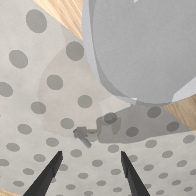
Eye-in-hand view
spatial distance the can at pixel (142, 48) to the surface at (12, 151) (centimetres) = 28.7
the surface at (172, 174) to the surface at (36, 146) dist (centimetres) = 31.8
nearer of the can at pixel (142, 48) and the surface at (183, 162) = can at pixel (142, 48)
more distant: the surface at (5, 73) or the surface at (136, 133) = surface at (136, 133)
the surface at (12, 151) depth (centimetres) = 22.9
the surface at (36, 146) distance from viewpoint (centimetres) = 22.6
